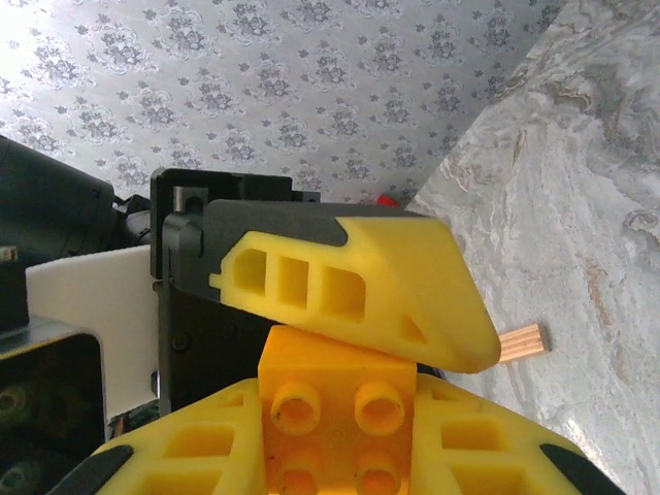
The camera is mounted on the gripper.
Operator: Give me the range from the camera to the orange-yellow brick near column 335, row 407. In cm, please.
Robot: 8.1 centimeters
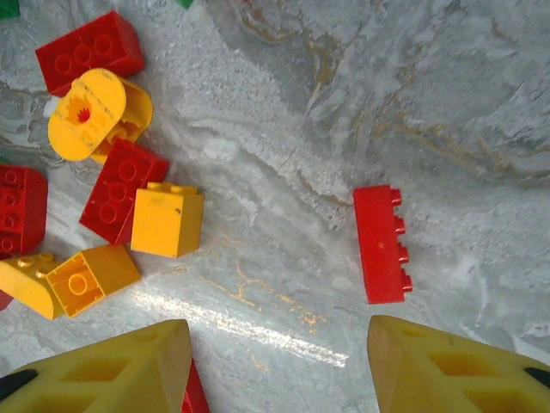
Operator: Give me the range from the camera to point column 363, row 347. In cm, please.
Robot: 21.5 centimeters
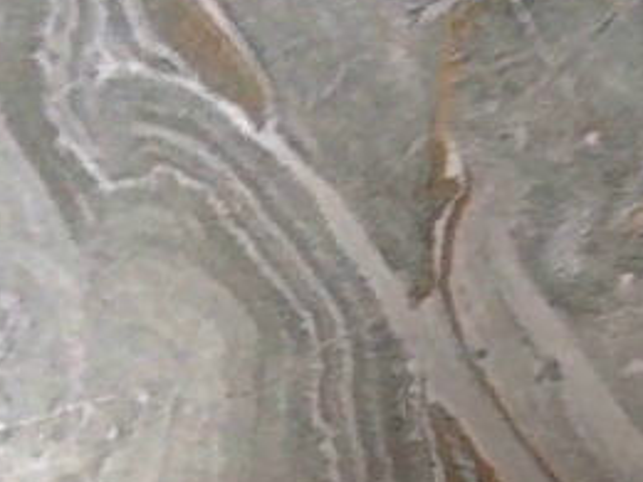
Operator: Give me the range from the camera to the marbled table near column 446, row 156. In cm, please.
Robot: 9.0 centimeters
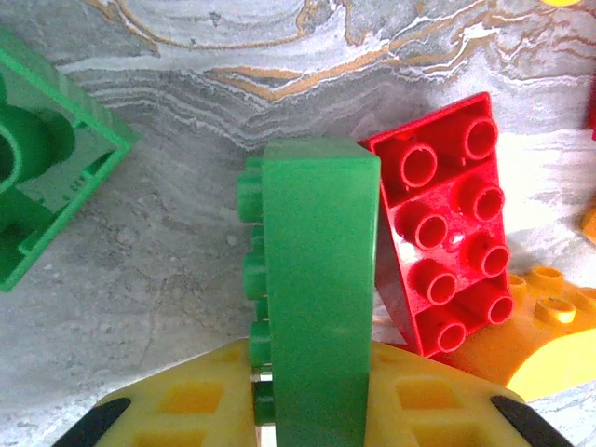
Operator: Give me the range from the camera to the rounded orange-yellow brick near column 544, row 326. In cm, please.
Robot: 10.1 centimeters
